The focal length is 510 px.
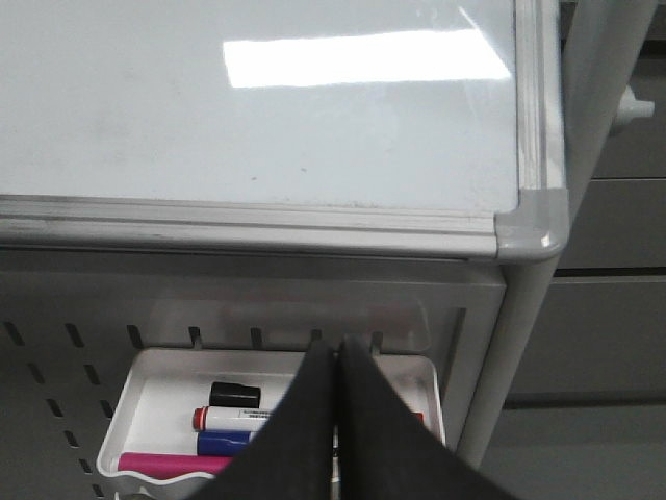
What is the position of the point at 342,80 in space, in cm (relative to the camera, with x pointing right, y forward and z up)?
(0.3, 23.8, 7.4)

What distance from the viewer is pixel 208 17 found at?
242 mm

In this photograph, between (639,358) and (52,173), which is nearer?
(52,173)

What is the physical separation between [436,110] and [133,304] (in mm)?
214

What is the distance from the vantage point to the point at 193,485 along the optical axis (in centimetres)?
30.8

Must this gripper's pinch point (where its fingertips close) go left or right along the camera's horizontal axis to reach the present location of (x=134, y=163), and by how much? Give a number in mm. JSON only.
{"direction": "left", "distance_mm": 91}

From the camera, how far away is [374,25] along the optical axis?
242 mm

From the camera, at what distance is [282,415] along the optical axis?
83 millimetres

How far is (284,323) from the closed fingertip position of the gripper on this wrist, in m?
0.217

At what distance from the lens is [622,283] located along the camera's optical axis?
0.910 metres

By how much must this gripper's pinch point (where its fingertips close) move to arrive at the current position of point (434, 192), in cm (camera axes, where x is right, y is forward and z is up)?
(4.3, 10.9, 5.3)

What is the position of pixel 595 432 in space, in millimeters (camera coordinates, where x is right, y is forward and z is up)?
(568, 1129, -425)

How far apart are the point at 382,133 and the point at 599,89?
9.2 centimetres

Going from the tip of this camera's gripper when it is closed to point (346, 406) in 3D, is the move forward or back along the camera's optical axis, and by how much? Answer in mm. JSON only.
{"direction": "back", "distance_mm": 27}

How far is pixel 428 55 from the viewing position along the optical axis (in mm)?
239

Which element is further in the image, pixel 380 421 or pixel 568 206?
pixel 568 206

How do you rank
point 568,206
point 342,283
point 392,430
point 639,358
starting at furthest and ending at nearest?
point 639,358 → point 342,283 → point 568,206 → point 392,430

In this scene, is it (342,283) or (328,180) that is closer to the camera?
(328,180)

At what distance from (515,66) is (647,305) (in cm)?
87.5

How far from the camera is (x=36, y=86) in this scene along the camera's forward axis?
9.24 inches

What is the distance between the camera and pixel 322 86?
237mm

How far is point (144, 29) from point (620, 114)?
220mm

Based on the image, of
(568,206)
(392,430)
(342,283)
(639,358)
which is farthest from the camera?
(639,358)

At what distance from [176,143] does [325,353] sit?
6.29 inches

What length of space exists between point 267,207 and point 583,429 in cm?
116.2

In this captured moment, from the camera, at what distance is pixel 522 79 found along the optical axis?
0.768ft

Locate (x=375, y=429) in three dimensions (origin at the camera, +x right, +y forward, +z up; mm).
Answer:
(6, 78, -29)
